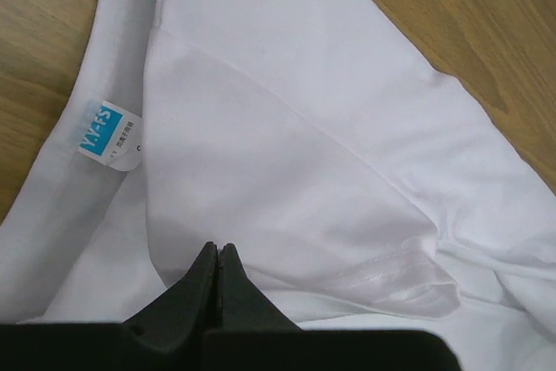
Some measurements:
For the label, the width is 1 in.
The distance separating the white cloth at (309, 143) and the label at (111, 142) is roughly 4 in.
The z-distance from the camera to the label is 7 in.
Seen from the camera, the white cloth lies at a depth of 9 in.
